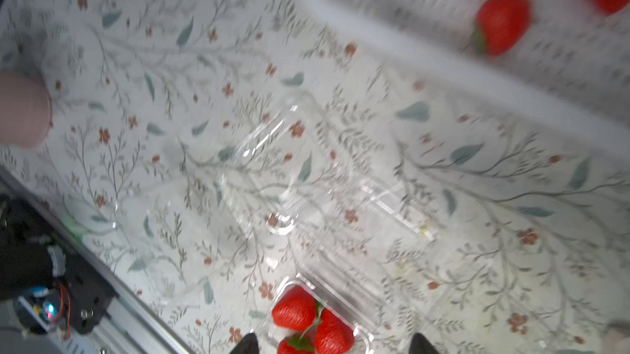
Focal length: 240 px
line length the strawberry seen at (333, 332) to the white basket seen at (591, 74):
31.0 centimeters
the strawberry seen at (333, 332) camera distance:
22.3 centimeters
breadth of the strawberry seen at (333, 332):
3.4 centimeters
